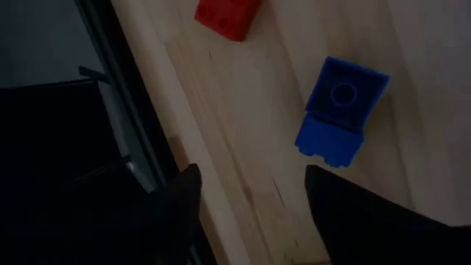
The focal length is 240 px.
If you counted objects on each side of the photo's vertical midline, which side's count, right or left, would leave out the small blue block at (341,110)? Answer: left
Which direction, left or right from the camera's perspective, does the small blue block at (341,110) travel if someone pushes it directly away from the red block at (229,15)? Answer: right
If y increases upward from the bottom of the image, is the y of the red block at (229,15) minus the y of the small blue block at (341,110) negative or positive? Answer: positive
